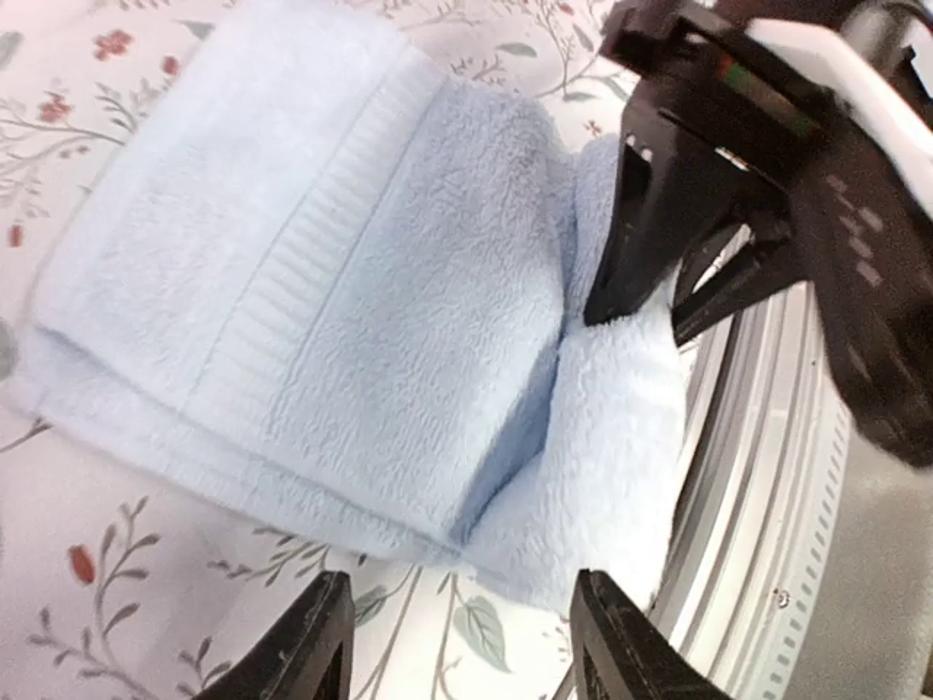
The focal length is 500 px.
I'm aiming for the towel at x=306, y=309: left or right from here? left
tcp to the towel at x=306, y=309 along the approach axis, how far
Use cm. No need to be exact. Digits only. 7
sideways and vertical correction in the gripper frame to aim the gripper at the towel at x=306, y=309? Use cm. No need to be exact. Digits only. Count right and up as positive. -5, 3
